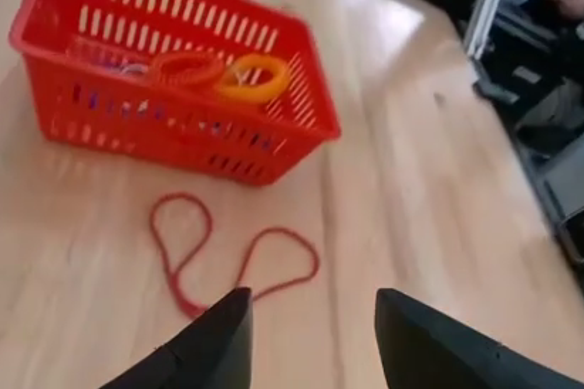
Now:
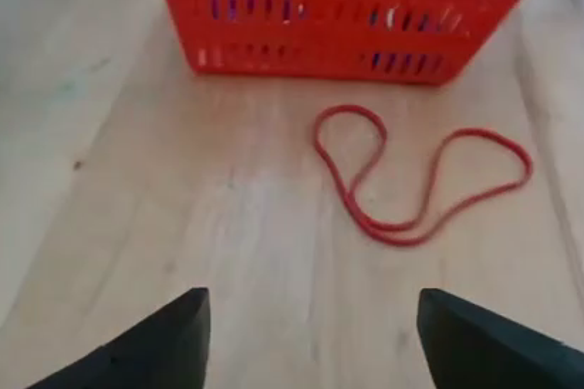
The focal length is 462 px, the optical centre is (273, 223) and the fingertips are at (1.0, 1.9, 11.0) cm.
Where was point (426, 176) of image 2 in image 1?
[240, 265]
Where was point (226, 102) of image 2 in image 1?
[73, 174]
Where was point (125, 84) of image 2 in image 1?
out of view
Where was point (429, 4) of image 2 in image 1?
[259, 131]
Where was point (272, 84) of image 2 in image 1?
[119, 162]
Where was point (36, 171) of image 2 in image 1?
out of view
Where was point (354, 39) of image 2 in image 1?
[196, 142]
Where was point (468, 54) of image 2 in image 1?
[284, 169]
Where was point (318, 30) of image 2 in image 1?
[167, 131]
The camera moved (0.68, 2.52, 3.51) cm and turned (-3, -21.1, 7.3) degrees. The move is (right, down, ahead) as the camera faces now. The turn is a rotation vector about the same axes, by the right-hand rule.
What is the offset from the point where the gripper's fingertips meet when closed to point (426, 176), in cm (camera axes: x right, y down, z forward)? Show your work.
Match in image 1: (240, 265)
Lens distortion: small
Corrected for the turn = (240, 265) rotated by (3, 21.1, -7.3) degrees = (418, 235)
Disparity in y = 235 - 176 = 59 px
Pixels from centre = 235 - 223 = 12 px
Depth = (focal length × move down - pixels from centre × move ahead) / disparity = (462 × 2.52 - 12 × 3.51) / 59 = (1164.24 - 42.12) / 59 = 1122.12 / 59 = 19.0 cm
Right of the camera = (x - centre x) × depth / focal length = (426 - 273) × 19.0 / 462 = 6.3 cm
Down from the camera = (y - centre y) × depth / focal length = (176 - 223) × 19.0 / 462 = -1.9 cm
From the fingertips = (right, down, depth) - fingertips = (6.3, -1.9, 19.0) - (1.0, 1.9, 11.0) = (5.3, -3.8, 8.0) cm
Would the fingertips close on that exact spot? no
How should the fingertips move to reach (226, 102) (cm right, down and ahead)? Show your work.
Match in image 1: (73, 174)
Lens distortion: small
Corrected for the turn = (73, 174) rotated by (3, 21.1, -7.3) degrees = (248, 168)
Disparity in y = 168 - 102 = 66 px
Pixels from centre = 168 - 223 = -55 px
Depth = (focal length × move down - pixels from centre × move ahead) / disparity = (462 × 2.52 - (-55) × 3.51) / 66 = (1164.24 - (-193.05)) / 66 = 1357.29 / 66 = 20.6 cm
Right of the camera = (x - centre x) × depth / focal length = (226 - 273) × 20.6 / 462 = -2.1 cm
Down from the camera = (y - centre y) × depth / focal length = (102 - 223) × 20.6 / 462 = -5.4 cm
From the fingertips = (right, down, depth) - fingertips = (-2.1, -5.4, 20.6) - (1.0, 1.9, 11.0) = (-3.1, -7.3, 9.6) cm
Would the fingertips close on that exact spot? no
